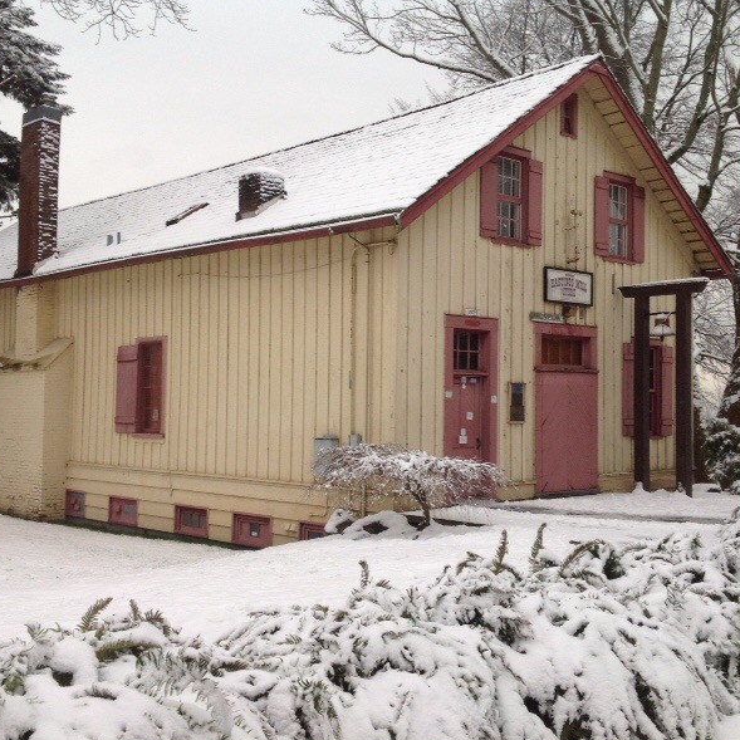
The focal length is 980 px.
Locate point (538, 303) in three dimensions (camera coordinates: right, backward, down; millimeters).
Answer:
(2523, -14752, -998)

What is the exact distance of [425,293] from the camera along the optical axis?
42.8 ft

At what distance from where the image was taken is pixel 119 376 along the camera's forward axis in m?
17.3

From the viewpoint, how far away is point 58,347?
1875 centimetres

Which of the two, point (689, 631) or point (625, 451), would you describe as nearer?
point (689, 631)

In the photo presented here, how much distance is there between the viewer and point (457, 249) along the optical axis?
534 inches

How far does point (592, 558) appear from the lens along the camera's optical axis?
6080 millimetres

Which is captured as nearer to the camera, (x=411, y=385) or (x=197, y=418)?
(x=411, y=385)

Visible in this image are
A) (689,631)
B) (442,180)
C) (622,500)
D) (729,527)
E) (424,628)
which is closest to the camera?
(424,628)

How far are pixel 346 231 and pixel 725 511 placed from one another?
255 inches

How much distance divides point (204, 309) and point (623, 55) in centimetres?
1221

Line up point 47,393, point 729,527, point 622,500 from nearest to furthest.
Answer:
point 729,527 → point 622,500 → point 47,393

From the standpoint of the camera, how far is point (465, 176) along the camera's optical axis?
508 inches

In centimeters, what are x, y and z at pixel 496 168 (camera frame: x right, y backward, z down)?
(183, -1419, -290)

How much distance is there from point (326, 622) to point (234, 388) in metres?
10.9

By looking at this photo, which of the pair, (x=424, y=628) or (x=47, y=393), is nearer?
(x=424, y=628)

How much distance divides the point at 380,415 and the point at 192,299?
4.81 m

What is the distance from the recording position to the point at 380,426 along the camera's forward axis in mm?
12616

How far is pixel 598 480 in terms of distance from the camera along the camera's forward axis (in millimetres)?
15618

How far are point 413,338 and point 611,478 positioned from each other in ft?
16.5

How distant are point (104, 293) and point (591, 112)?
9.18 meters

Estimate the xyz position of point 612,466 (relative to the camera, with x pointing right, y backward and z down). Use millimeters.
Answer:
(3943, -16002, 1573)

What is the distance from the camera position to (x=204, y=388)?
51.2ft
